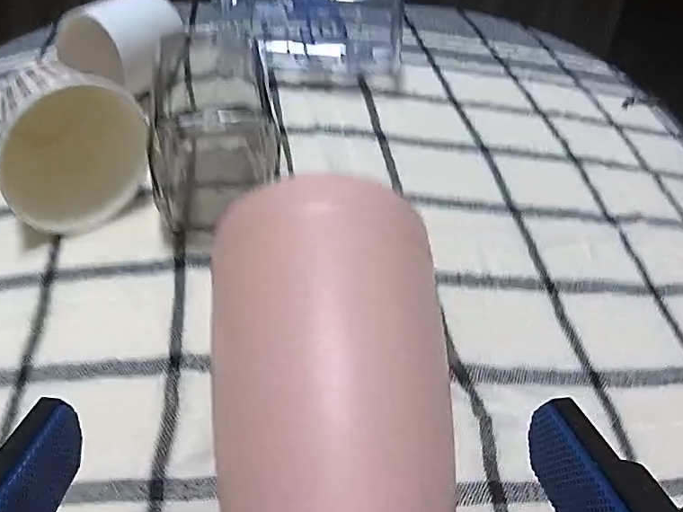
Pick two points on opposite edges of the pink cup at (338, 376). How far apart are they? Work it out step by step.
Actual size ≈ 6.3 cm
Opposite edges: (212, 383), (448, 370)
Size in the image = √((448 - 212)² + (383 - 370)²) = 236 px
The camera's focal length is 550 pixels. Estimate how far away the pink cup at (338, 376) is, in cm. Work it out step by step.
Distance from the camera = focal length × actual size / size in the image = 550 × 6.3 / 236 = 14.7 cm
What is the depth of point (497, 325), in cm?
22.1
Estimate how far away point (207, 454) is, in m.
0.175
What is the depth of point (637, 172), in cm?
30.8
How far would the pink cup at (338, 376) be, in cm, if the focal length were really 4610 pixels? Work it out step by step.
Distance from the camera = focal length × actual size / size in the image = 4610 × 6.3 / 236 = 123.1 cm
